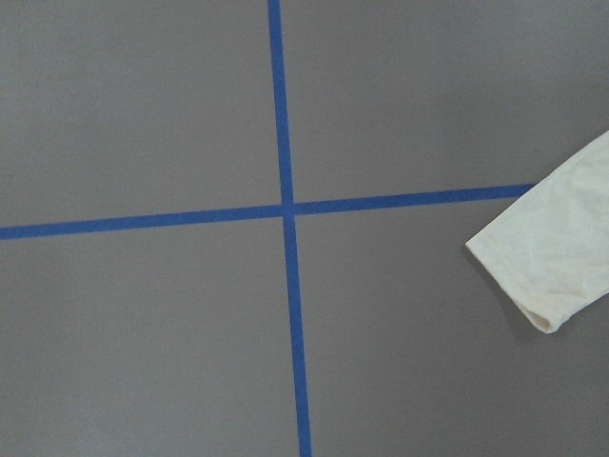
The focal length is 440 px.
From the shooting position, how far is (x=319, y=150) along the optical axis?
0.364m

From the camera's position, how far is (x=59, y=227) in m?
0.365

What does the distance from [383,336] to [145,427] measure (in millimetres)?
208

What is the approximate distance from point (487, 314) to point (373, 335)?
94 millimetres

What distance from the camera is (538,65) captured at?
0.363 m

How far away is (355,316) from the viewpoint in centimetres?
36.1

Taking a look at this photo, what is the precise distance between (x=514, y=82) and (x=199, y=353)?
1.118 feet

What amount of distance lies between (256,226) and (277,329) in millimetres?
87

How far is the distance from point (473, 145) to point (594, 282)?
146 millimetres

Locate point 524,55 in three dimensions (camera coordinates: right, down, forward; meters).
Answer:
(0.181, -0.144, 0.363)

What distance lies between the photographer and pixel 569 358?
14.11 inches

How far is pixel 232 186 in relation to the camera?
0.365 metres

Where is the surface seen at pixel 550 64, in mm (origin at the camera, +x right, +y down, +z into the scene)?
(202, -137, 362)

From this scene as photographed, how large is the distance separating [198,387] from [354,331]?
0.444 ft

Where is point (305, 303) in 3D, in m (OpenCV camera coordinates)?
(0.001, 0.059, 0.362)

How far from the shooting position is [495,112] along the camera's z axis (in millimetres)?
363

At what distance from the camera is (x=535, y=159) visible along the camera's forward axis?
0.362 meters

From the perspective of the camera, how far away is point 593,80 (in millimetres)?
362
